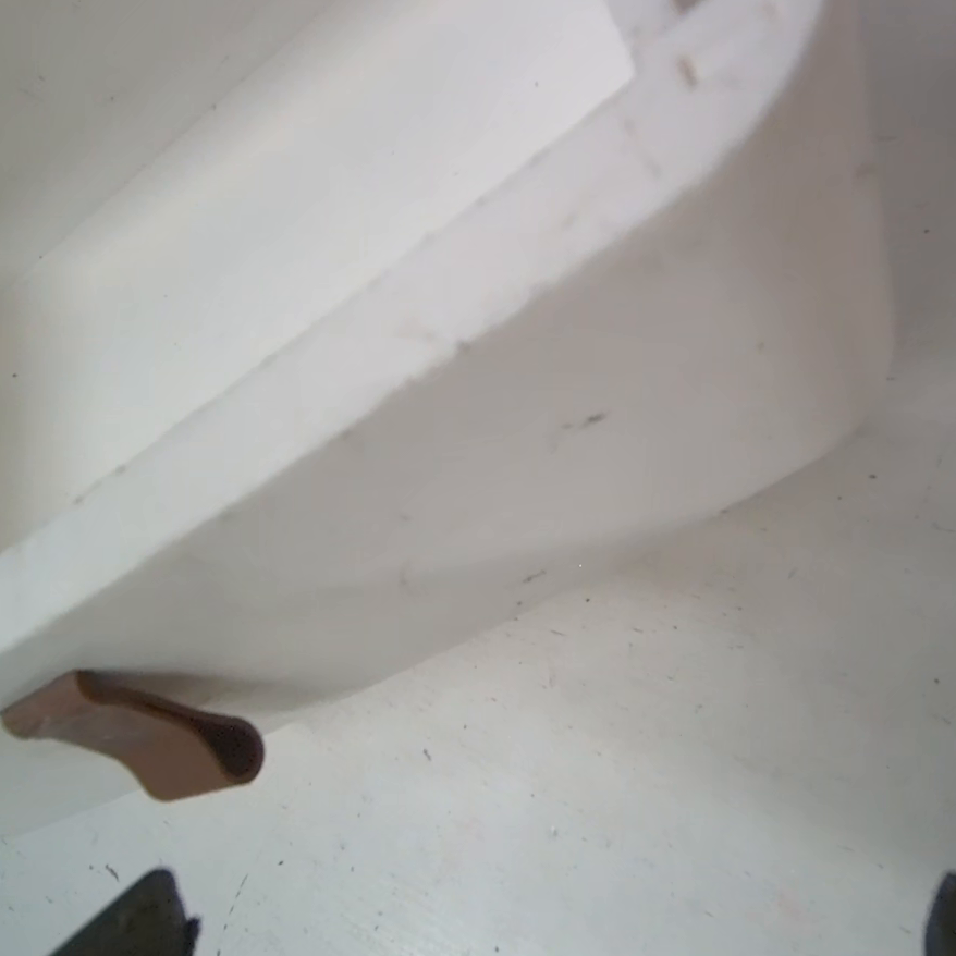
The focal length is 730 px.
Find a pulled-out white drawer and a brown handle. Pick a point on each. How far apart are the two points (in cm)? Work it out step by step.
Pulled-out white drawer: pixel (381, 319), depth ≈ 7.4 cm
Brown handle: pixel (185, 750), depth ≈ 12.4 cm
Offset across the image ≈ 7.2 cm
Depth offset = 12.4 − 7.4 = 5.0 cm
Straight-line distance = √(offset across the image² + depth offset²) = √(7.2² + 5.0²) = 8.8 cm
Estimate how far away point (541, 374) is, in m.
0.078
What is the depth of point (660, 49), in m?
0.063
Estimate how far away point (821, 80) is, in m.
0.063
